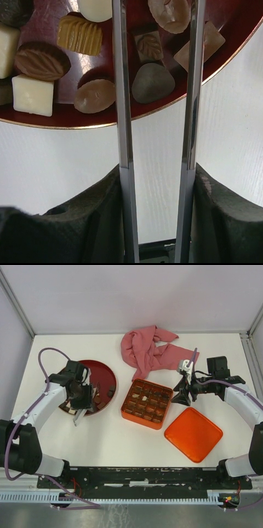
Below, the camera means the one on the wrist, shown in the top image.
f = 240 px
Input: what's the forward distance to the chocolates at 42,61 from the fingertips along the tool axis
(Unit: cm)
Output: around 6.1 centimeters
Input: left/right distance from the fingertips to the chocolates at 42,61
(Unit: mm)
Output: left 80 millimeters
